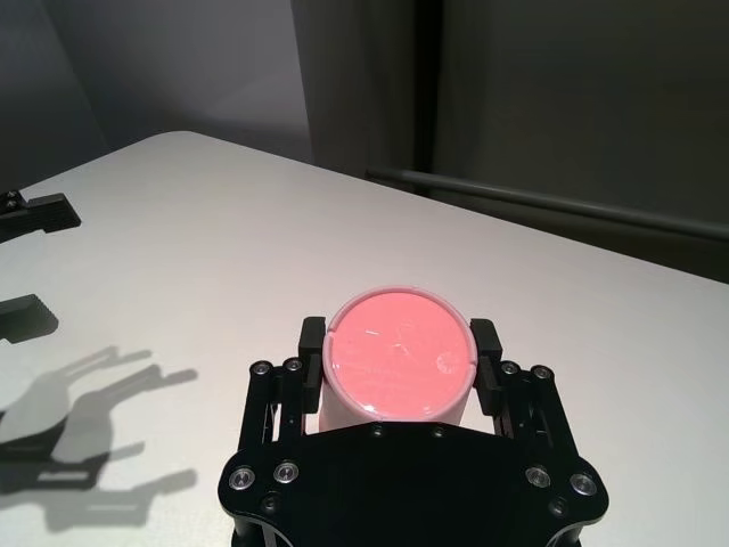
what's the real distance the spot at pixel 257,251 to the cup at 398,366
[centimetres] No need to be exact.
About 32 centimetres
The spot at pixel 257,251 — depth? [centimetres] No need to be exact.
About 45 centimetres
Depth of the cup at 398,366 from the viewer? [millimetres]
About 152 millimetres
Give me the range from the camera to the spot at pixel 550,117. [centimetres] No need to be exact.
About 81 centimetres
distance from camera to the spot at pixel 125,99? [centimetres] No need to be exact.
About 78 centimetres
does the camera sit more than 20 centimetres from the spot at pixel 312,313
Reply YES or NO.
YES
